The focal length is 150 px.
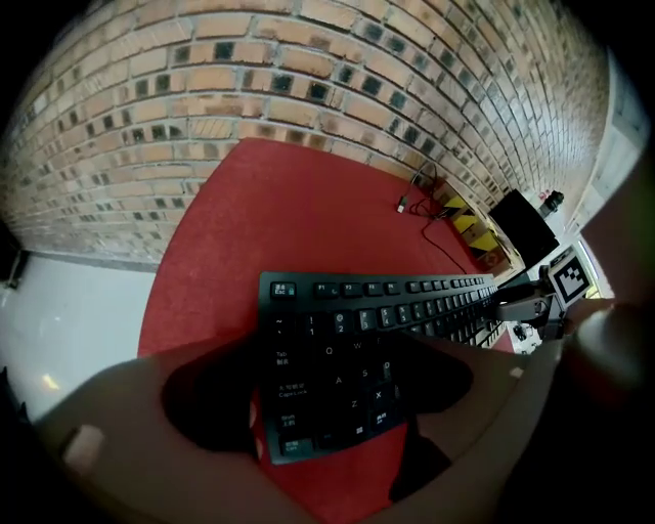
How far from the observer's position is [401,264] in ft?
0.650

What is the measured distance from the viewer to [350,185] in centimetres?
28.1

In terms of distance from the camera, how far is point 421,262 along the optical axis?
218 millimetres

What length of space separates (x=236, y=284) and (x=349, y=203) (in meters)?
0.201

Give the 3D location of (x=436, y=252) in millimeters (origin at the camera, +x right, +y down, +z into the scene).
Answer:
(211, -13, 253)

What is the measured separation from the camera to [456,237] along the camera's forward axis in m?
0.346

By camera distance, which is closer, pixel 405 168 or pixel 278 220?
pixel 278 220

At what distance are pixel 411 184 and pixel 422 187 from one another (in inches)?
2.89

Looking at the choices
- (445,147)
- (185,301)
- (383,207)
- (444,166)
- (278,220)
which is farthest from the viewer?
(444,166)

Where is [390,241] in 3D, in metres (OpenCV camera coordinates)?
(0.099, -0.027, 0.219)

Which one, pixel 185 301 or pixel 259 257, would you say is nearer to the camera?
pixel 185 301

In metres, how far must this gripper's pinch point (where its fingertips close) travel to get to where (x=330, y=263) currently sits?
0.070

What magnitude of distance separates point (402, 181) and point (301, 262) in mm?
461

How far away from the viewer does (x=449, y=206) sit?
0.420 meters

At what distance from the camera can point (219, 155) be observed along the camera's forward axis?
0.315 metres

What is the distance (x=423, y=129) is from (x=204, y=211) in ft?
1.782

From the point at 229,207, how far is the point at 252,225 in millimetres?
41

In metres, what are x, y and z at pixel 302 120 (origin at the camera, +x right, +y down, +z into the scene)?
(-0.049, -0.324, 0.289)

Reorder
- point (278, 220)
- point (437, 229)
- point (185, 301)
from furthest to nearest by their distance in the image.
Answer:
point (437, 229) > point (278, 220) > point (185, 301)

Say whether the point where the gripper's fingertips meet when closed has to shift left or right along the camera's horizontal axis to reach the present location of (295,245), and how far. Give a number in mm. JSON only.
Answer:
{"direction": "left", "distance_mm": 38}

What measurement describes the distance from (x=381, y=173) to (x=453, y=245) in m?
0.274

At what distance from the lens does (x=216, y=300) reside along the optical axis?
0.106 m

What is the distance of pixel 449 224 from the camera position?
1.244 ft

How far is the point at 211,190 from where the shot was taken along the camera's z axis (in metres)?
0.166

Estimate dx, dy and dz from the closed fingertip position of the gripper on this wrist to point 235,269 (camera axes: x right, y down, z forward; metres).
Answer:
(-0.084, -0.044, 0.015)
